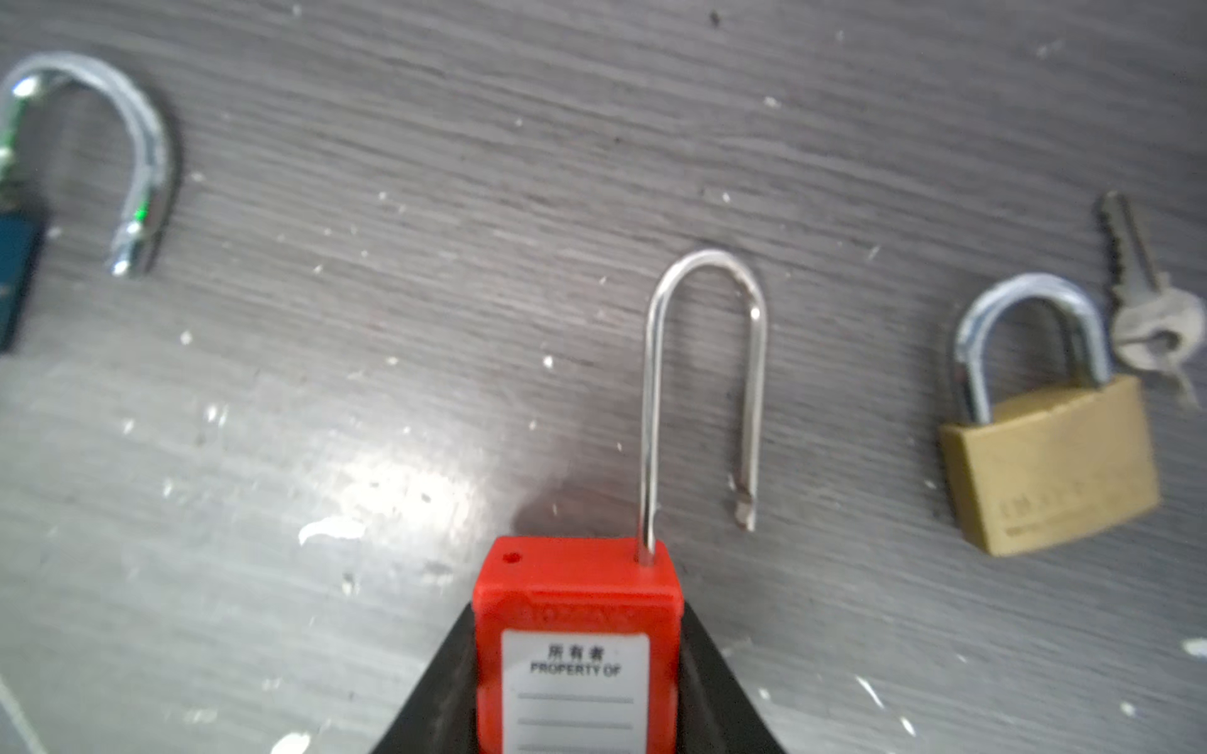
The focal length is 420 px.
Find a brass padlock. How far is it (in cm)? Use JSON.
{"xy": [1050, 457], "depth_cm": 8.5}
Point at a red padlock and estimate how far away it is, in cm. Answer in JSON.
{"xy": [576, 606], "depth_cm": 7.6}
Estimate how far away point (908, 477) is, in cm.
9.6
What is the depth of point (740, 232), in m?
0.090
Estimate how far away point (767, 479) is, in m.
0.098
